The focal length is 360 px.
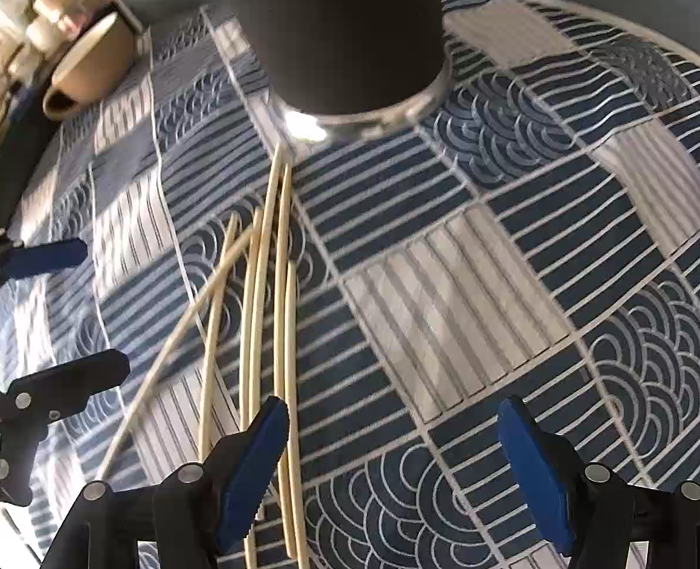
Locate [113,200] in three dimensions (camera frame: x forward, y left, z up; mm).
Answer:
(223, 179, 65)

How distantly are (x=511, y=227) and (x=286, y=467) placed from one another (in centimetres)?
14.5

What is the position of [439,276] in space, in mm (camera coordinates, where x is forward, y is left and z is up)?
(150, -38, 3)

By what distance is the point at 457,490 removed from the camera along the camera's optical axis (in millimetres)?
122

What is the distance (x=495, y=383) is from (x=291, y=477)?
0.309ft

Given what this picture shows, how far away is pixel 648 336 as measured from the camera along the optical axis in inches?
4.65

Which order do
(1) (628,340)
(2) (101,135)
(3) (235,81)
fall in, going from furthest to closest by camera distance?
(2) (101,135) → (3) (235,81) → (1) (628,340)

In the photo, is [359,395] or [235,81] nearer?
[359,395]

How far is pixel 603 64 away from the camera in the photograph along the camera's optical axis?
0.536 ft

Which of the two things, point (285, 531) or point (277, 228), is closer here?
point (285, 531)

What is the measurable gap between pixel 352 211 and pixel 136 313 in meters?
0.139

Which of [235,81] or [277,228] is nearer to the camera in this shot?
[277,228]

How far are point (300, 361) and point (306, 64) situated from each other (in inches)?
5.35

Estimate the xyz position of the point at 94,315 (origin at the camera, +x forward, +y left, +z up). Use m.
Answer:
(0.196, 0.172, -0.017)

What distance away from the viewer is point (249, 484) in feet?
0.256

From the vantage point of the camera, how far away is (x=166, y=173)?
0.698 ft

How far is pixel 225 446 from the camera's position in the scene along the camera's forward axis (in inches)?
3.27

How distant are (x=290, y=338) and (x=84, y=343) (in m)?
0.160

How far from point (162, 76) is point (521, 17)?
1.010 ft

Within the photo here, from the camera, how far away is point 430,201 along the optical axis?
161mm

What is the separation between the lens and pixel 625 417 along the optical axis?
0.112 metres

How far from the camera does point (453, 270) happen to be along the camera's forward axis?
0.149 m

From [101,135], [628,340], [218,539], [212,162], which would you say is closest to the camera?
[218,539]
